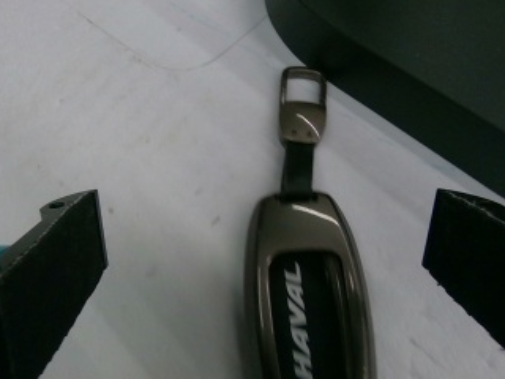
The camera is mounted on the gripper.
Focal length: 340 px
The black strap at (297, 168) — how wide is it in reality (cm)? Just the number. -> 1.1
What's the range from the camera to the dark metal car key fob at (306, 303) (cm)? Just the number. -> 11.4
